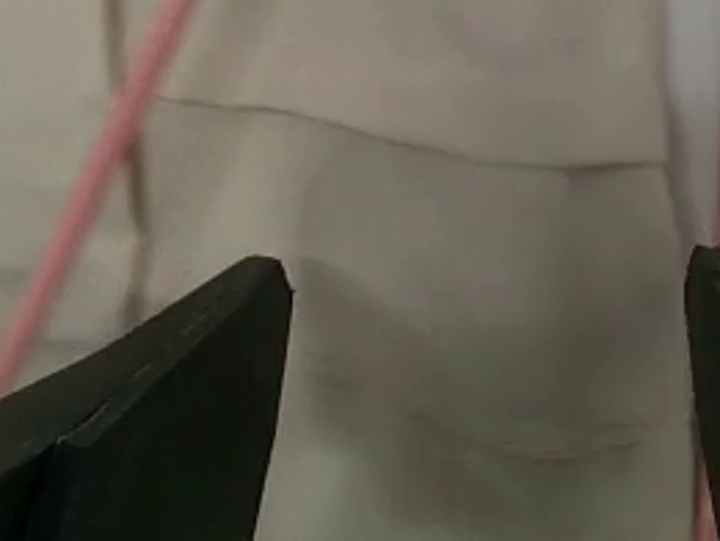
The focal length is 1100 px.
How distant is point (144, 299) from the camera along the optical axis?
184 mm

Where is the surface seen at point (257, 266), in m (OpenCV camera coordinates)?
(-0.013, -0.001, 0.144)

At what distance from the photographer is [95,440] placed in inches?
3.57

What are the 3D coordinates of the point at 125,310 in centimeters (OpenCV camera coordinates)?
(-3.7, 0.6, 18.6)

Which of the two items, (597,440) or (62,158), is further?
(62,158)

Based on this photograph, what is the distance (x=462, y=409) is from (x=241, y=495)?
0.034m

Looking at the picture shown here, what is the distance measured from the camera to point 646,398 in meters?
0.150

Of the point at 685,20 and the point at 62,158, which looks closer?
the point at 685,20

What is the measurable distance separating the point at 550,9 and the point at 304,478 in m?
0.078

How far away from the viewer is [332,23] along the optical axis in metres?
0.147

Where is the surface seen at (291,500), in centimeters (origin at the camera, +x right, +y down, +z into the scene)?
(-1.0, 3.4, 17.0)

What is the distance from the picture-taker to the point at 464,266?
0.472 ft

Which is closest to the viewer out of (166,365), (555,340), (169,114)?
(166,365)

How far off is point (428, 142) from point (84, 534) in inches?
2.79

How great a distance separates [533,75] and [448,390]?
4.4 centimetres

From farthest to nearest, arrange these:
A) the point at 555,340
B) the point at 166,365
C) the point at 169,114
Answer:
the point at 169,114 > the point at 555,340 > the point at 166,365

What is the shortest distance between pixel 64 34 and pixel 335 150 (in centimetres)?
5.5

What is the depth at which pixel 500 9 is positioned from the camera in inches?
5.35

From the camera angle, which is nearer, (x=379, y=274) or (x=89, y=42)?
(x=379, y=274)

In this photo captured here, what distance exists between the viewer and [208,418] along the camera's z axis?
11.7 cm

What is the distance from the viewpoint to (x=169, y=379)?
10.6cm

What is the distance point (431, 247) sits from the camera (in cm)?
14.5
